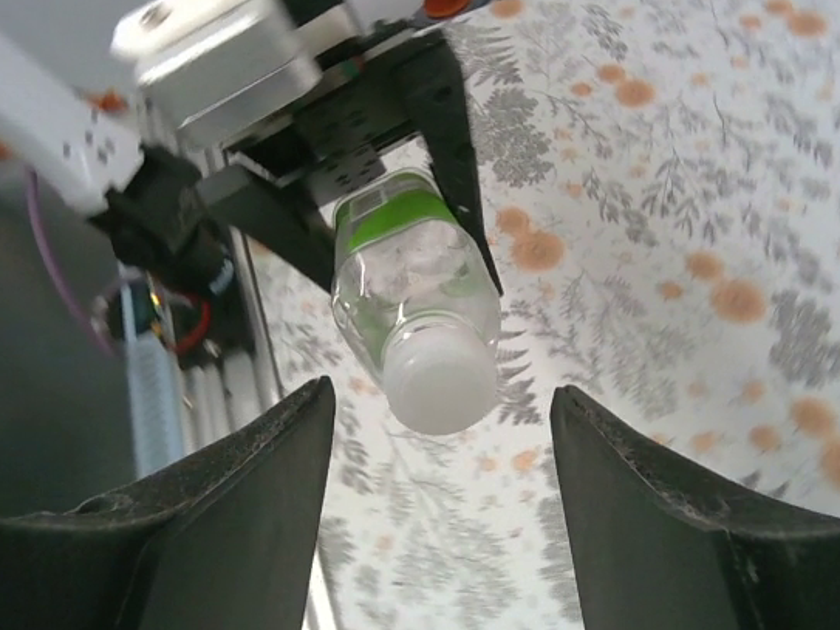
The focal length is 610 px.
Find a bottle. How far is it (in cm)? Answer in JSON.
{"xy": [416, 304], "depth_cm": 19.5}
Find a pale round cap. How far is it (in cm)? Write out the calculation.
Pixel: (440, 370)
Edge pixels: (382, 380), (497, 380)
Size in pixels = 497 - 382 = 115 px
Real size ≈ 3.3 cm
Depth = focal length * real size / size in pixels = 610 * 3.3 / 115 = 17.5 cm
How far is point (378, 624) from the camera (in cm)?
41.9
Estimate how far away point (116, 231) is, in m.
0.475
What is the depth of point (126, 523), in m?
0.062
